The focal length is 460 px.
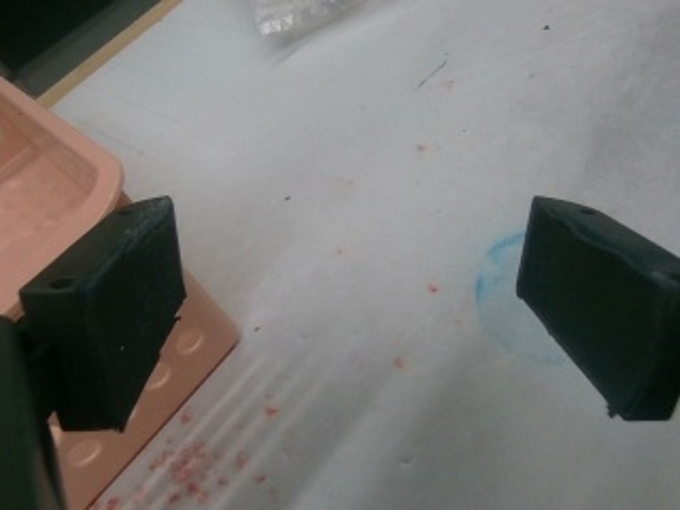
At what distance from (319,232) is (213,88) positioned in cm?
16.0

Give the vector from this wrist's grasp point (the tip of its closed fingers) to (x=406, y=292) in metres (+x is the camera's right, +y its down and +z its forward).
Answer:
(0.022, 0.018, 0.056)

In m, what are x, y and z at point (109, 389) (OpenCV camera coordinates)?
(-0.037, 0.022, 0.074)

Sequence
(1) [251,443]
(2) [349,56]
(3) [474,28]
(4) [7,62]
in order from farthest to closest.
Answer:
(4) [7,62]
(2) [349,56]
(3) [474,28]
(1) [251,443]

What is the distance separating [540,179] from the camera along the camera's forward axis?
17.4 centimetres

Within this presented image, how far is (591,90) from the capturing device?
7.58 inches

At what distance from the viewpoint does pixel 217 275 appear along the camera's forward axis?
19.7cm

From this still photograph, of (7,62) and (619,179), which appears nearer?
(619,179)

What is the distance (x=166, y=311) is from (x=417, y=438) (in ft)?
0.266

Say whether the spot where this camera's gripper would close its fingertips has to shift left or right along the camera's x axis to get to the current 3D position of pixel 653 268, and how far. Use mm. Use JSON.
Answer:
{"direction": "right", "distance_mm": 46}

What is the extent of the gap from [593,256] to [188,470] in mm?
135

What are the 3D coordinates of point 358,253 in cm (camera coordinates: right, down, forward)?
(0.7, 0.0, 18.0)

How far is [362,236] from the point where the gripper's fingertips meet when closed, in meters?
0.077

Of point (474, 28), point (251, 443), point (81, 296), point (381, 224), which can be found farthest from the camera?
point (474, 28)

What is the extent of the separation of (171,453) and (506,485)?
0.106m

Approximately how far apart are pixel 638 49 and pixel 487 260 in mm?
122

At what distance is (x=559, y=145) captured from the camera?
7.12 inches

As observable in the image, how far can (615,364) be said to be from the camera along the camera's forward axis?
0.078 metres

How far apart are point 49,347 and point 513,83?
208mm

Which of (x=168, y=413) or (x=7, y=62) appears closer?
(x=168, y=413)

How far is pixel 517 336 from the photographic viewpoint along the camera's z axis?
0.143m

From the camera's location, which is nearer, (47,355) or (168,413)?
(47,355)

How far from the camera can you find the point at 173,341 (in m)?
0.146

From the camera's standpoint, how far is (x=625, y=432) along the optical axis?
120 mm

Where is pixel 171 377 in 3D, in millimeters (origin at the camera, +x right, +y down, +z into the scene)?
(-56, 41, 152)

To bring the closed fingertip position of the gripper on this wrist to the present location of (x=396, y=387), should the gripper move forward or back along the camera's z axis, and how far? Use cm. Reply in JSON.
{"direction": "forward", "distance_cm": 3.7}

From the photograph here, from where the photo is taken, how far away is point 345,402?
0.147 meters
